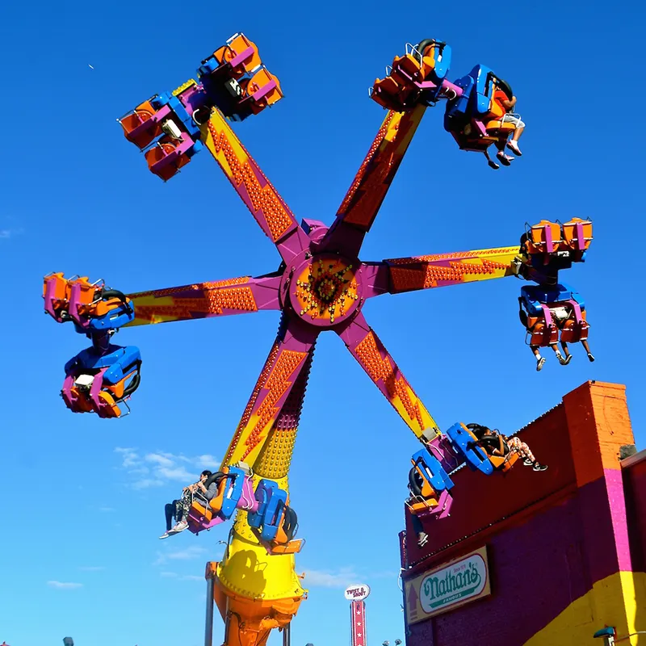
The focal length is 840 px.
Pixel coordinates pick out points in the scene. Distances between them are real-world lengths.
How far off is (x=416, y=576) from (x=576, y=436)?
24.9 ft

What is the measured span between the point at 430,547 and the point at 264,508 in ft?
33.8

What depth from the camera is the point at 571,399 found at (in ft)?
57.0

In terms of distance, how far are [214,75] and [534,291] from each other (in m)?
6.30

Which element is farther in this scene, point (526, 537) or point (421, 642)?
point (421, 642)

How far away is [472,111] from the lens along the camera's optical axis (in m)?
12.7

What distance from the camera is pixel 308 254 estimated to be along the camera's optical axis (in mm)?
14094

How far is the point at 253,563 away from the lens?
14.5m

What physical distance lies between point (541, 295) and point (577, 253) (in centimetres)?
90

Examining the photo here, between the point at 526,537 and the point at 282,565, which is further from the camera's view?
the point at 526,537

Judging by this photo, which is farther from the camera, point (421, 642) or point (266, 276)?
point (421, 642)

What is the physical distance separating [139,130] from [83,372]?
11.7 feet

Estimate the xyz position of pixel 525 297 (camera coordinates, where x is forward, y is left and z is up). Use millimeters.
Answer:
(14039, -3394, 427)

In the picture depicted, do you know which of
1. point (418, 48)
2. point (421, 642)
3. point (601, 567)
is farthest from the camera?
point (421, 642)

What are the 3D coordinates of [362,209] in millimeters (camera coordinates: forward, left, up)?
(14117, -661, 1914)

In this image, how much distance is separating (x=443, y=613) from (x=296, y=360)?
10.1 m

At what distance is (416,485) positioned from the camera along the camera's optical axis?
1340cm

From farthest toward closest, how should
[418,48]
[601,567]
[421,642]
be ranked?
[421,642] > [601,567] > [418,48]

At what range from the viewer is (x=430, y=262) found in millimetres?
14750

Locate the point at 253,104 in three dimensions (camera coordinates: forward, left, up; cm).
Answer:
(1280, 106, 334)

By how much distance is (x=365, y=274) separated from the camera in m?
14.6

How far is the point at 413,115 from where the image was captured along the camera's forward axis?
546 inches

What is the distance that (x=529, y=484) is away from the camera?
1844cm
